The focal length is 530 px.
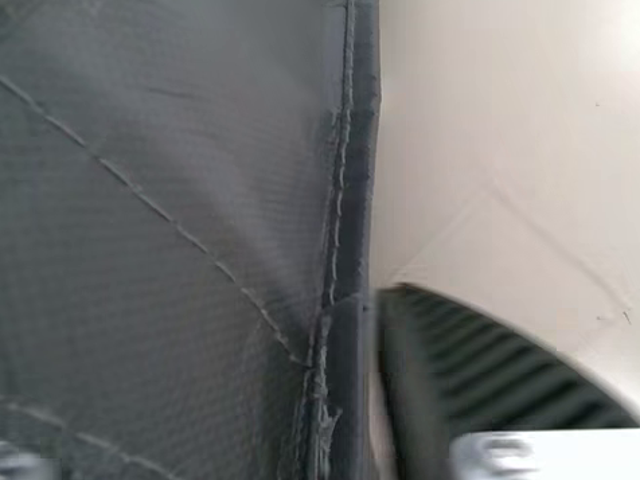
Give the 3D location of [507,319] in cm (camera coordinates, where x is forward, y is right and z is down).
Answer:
(16.5, 5.9, 2.5)

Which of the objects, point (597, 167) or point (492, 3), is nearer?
point (597, 167)

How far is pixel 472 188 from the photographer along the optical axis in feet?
0.623

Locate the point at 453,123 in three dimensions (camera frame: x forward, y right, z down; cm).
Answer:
(20.5, 5.1, -4.5)

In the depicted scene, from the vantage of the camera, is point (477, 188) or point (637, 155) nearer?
point (637, 155)

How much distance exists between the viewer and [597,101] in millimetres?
173

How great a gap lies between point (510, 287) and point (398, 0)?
0.151 meters

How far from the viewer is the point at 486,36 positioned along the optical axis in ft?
0.690

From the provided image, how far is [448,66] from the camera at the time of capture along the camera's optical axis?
21.7 centimetres

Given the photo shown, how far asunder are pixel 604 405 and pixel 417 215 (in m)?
0.128

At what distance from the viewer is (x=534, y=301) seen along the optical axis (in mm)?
162

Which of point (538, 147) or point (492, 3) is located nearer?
point (538, 147)

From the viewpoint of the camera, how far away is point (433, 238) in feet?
0.631

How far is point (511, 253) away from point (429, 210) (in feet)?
0.121

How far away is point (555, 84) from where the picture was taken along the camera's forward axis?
184 millimetres

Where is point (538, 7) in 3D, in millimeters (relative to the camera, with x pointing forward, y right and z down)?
(200, 82, -87)

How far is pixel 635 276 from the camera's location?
14.8 centimetres

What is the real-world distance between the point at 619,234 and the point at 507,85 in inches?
2.83

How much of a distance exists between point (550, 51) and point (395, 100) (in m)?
0.063

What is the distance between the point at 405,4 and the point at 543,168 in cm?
11.4

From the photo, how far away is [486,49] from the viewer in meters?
0.208
